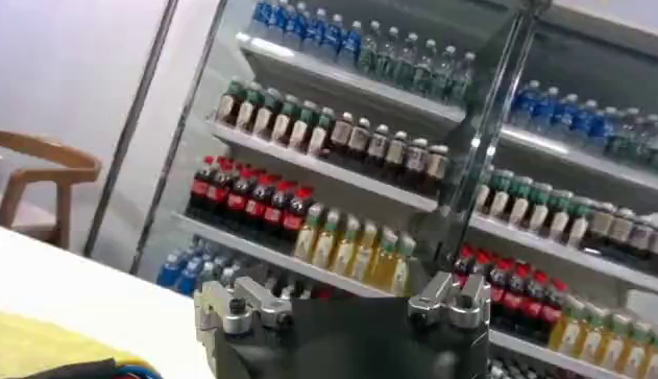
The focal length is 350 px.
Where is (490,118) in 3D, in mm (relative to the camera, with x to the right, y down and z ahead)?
(513, -224, 1090)

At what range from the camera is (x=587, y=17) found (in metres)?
1.082

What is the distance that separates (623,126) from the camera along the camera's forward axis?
121.5 cm

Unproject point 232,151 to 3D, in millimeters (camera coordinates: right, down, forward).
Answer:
(-444, -171, 1585)

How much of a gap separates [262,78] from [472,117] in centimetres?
92.9

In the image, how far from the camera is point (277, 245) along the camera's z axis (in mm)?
1266

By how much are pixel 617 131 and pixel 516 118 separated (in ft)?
1.174

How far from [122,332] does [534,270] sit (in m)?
1.440

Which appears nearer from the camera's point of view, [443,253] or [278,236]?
[443,253]

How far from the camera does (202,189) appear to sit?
1.265 meters

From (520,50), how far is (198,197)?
3.954 feet

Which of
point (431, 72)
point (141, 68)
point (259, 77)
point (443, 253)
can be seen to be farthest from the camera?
point (141, 68)

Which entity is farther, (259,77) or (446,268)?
(259,77)

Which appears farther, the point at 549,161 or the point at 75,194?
the point at 75,194

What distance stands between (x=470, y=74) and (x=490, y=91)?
0.189 m

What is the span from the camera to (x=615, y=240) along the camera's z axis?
3.966 ft

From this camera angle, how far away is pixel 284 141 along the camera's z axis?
1.287 metres

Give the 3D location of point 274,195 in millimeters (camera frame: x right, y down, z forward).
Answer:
(-198, 23, 1262)

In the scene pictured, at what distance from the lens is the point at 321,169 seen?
4.021 feet

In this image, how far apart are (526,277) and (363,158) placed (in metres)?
0.734

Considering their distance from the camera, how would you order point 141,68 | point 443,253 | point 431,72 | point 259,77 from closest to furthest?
point 443,253 < point 431,72 < point 259,77 < point 141,68

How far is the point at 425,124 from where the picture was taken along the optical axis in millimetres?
1439

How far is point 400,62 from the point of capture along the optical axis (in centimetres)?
125.6
